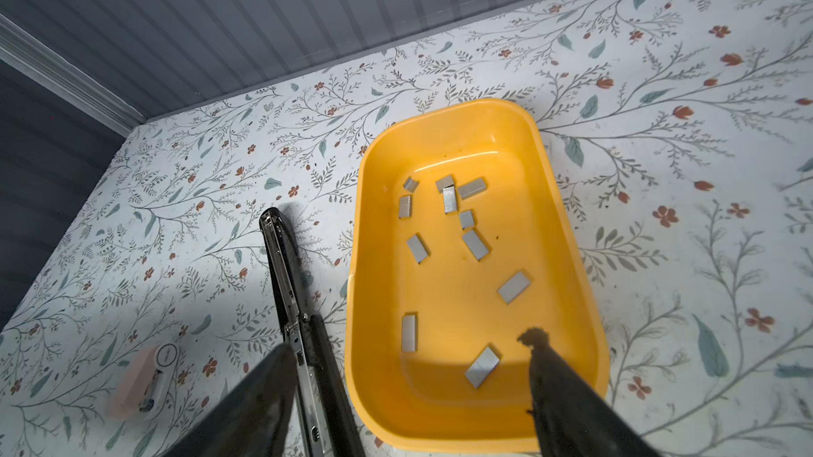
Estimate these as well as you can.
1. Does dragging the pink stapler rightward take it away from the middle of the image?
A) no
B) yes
A
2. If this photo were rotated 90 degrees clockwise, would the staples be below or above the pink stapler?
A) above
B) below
B
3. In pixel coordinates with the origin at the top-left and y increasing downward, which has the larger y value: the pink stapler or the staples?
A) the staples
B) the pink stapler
B
